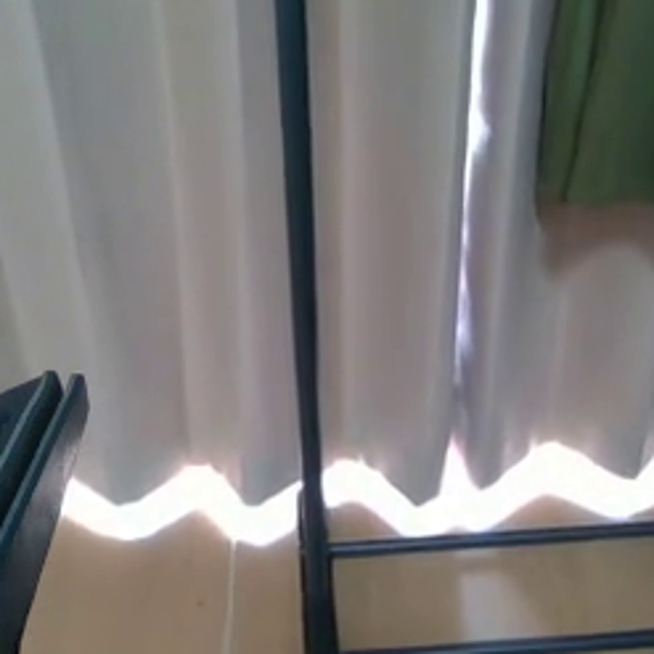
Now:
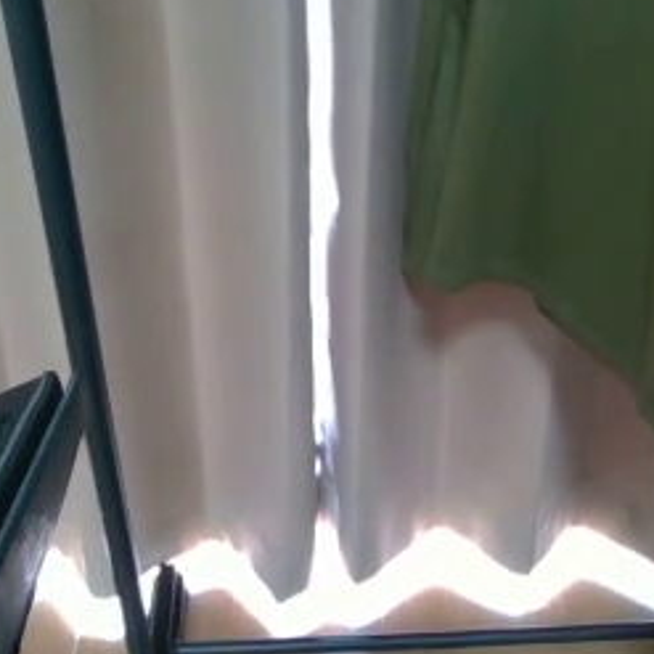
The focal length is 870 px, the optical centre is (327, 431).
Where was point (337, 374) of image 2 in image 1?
[478, 291]
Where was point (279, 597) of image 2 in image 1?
[415, 502]
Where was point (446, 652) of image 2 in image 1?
[567, 546]
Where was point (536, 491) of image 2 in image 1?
[646, 400]
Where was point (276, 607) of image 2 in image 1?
[412, 512]
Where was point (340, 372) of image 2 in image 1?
[481, 288]
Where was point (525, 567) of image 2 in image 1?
[632, 473]
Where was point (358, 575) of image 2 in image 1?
[482, 484]
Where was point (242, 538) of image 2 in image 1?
[376, 456]
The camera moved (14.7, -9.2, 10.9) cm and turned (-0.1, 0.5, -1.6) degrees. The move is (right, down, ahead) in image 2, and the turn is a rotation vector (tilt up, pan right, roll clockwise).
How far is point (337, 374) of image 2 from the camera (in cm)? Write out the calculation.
Same point in image 1: (478, 291)
Lens distortion: small
Without the rotation = (478, 291) rotated by (0.1, -0.5, 1.6) degrees = (474, 294)
Disparity in x = 474 - 337 = 137 px
Pixels from centre = 474 - 327 = 147 px
Depth = (focal length · move right - pixels from centre · move ahead) / disparity = (870 · 14.7 - 147 · 10.9) / 137 = (12789 - 1602.3) / 137 = 11186.7 / 137 = 81.7 cm
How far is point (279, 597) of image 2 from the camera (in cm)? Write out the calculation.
Same point in image 1: (415, 502)
Lens distortion: small
Without the rotation = (415, 502) rotated by (0.1, -0.5, 1.6) degrees = (405, 503)
Disparity in x = 405 - 279 = 126 px
Pixels from centre = 405 - 327 = 78 px
Depth = (focal length · move right - pixels from centre · move ahead) / disparity = (870 · 14.7 - 78 · 10.9) / 126 = (12789 - 850.2) / 126 = 11938.8 / 126 = 94.8 cm
